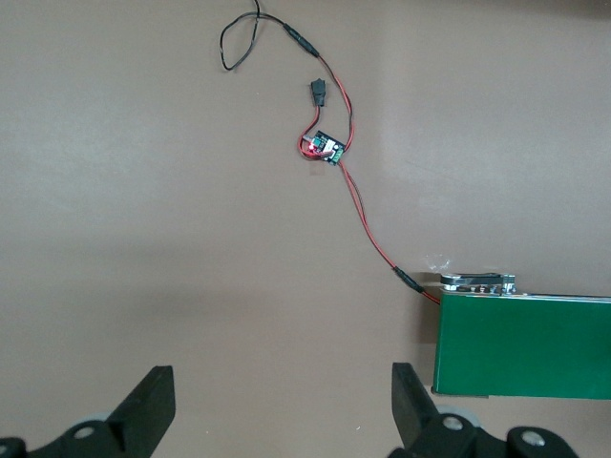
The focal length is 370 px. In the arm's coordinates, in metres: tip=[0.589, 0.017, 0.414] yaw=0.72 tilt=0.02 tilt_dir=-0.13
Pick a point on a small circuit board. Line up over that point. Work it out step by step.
Small circuit board: at (323, 145)
Going straight down, the gripper lands at: (298, 245)
Offset right in the image ≈ 0.041 m
Offset up in the image ≈ 0.153 m
Image right, in the arm's axes = (cos(yaw), sin(yaw)) = (cos(0.72), sin(0.72)) = (0.752, 0.659)
Image up, in the arm's axes = (-sin(yaw), cos(yaw)) = (-0.659, 0.752)
Move = offset right × image right + offset up × image up = 0.041 × (0.752, 0.659) + 0.153 × (-0.659, 0.752) = (-0.070, 0.142) m
Goal = tip + move = (0.589, 0.017) + (-0.070, 0.142) = (0.519, 0.159) m
Distance to move = √((-0.070)² + 0.142²) = 0.158 m
Lined up already (within 0.02 m)? 0.158 ≥ 0.02, so no
